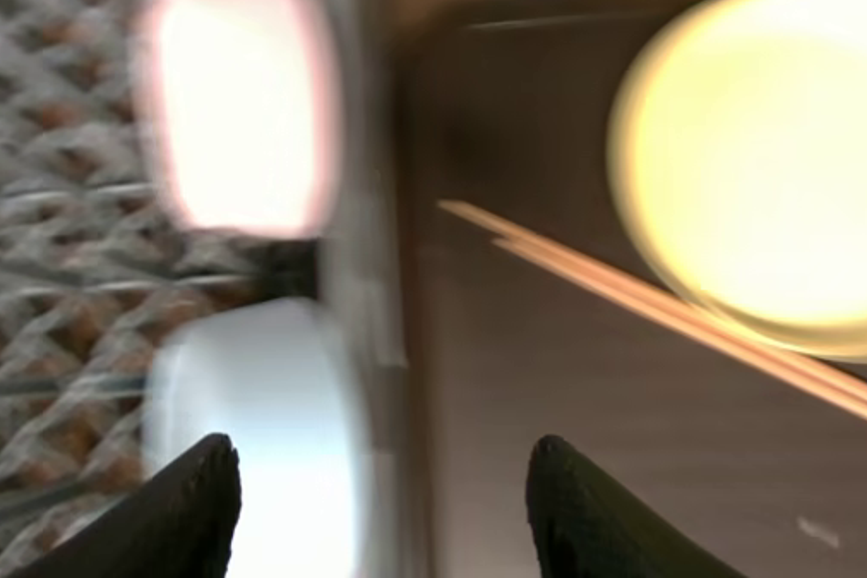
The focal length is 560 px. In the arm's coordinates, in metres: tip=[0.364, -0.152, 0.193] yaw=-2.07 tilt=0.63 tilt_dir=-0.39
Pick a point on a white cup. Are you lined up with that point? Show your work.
White cup: at (235, 100)
Going straight down, the gripper lands at: (402, 401)
Gap right in the picture ≈ -0.054 m
Gap up in the picture ≈ 0.108 m
Picture right, in the arm's axes = (cos(yaw), sin(yaw)) = (cos(-2.07), sin(-2.07)) = (-0.479, -0.878)
Picture up, in the arm's axes = (-sin(yaw), cos(yaw)) = (0.878, -0.479)
Move = gap right × picture right + gap up × picture up = -0.054 × (-0.479, -0.878) + 0.108 × (0.878, -0.479) = (0.121, -0.004) m
Target = tip + move = (0.364, -0.152) + (0.121, -0.004) = (0.485, -0.156) m
Distance to move = √(0.121² + (-0.004)²) = 0.121 m
Lined up (within 0.02 m)? 0.121 ≥ 0.02, so no
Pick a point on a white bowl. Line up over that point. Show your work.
White bowl: at (259, 415)
Going straight down, the gripper lands at: (402, 401)
Gap right in the picture ≈ -0.043 m
Gap up in the picture ≈ 0.002 m
Picture right, in the arm's axes = (cos(yaw), sin(yaw)) = (cos(-2.07), sin(-2.07)) = (-0.479, -0.878)
Picture up, in the arm's axes = (-sin(yaw), cos(yaw)) = (0.878, -0.479)
Move = gap right × picture right + gap up × picture up = -0.043 × (-0.479, -0.878) + 0.002 × (0.878, -0.479) = (0.022, 0.037) m
Target = tip + move = (0.364, -0.152) + (0.022, 0.037) = (0.386, -0.115) m
Distance to move = √(0.022² + 0.037²) = 0.043 m
Lined up before the move (within 0.02 m)? 0.043 ≥ 0.02, so no
